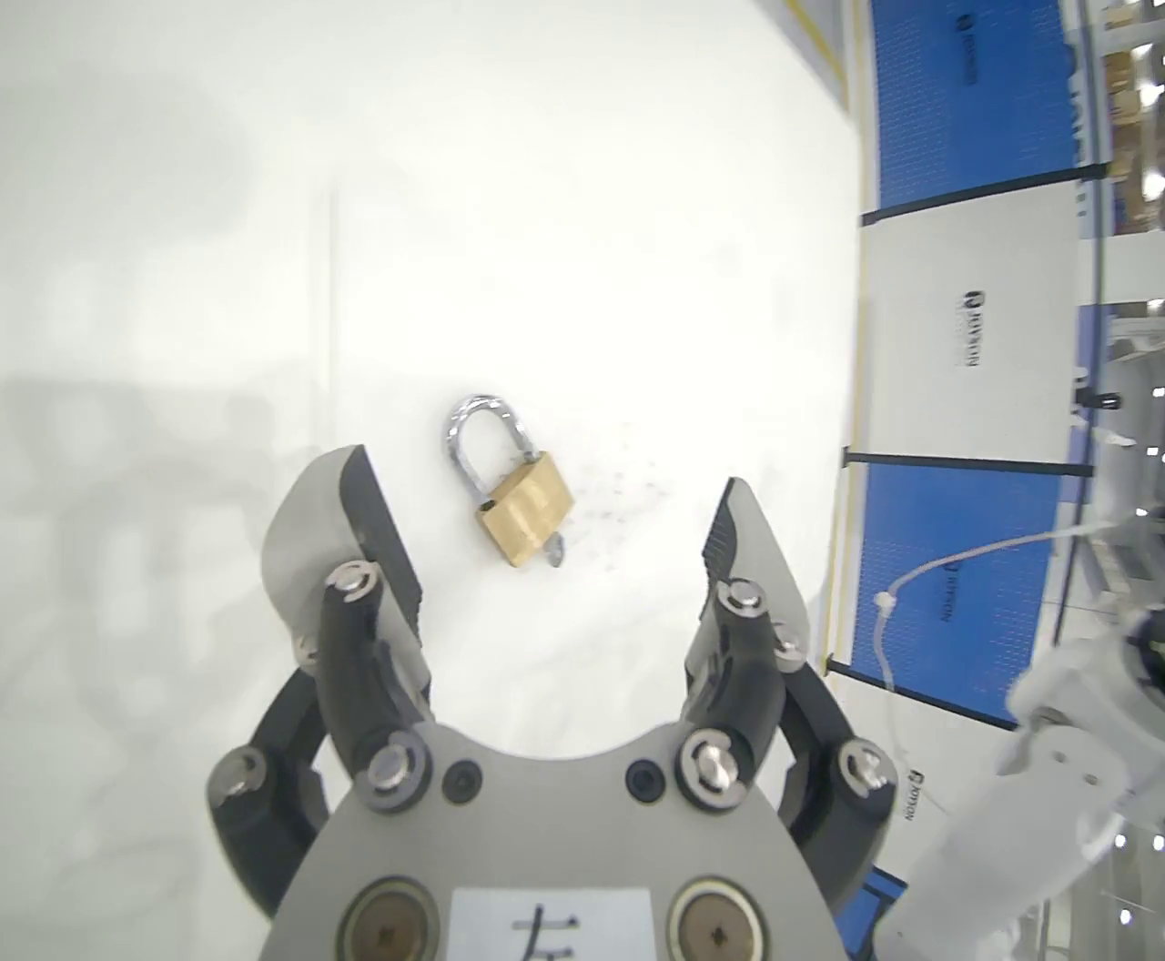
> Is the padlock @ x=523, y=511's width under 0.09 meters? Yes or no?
Yes
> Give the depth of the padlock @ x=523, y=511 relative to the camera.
19.6 centimeters
